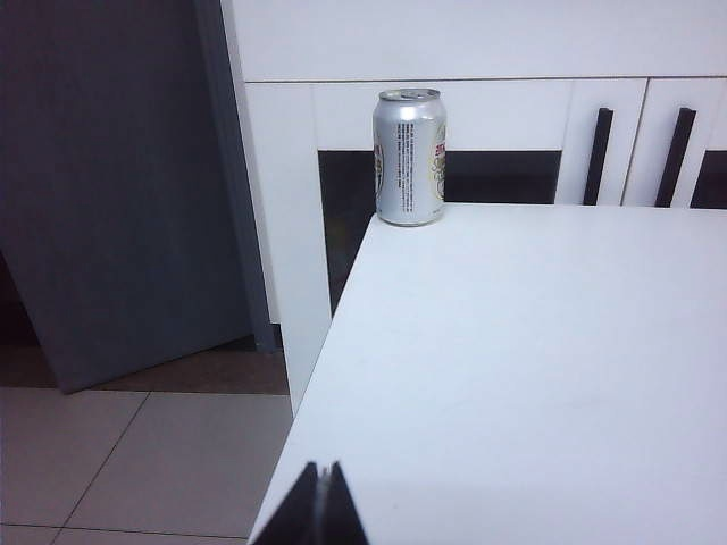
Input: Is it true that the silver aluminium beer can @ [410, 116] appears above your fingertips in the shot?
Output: Yes
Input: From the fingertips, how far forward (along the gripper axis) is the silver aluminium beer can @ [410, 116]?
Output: 14.8 in
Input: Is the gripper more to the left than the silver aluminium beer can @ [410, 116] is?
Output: Yes
